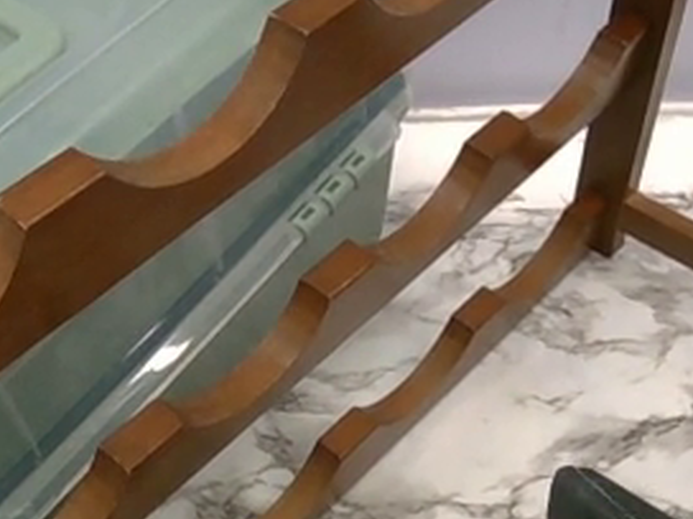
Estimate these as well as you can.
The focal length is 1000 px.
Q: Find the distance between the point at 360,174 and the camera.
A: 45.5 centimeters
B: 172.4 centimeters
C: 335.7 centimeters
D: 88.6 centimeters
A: A
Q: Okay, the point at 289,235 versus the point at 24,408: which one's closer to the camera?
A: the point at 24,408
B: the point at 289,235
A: A
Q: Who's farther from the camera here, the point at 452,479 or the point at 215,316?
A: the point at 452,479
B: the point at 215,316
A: A
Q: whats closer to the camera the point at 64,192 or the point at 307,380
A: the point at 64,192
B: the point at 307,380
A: A
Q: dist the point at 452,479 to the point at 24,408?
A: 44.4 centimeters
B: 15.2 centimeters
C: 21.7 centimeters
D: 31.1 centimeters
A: C
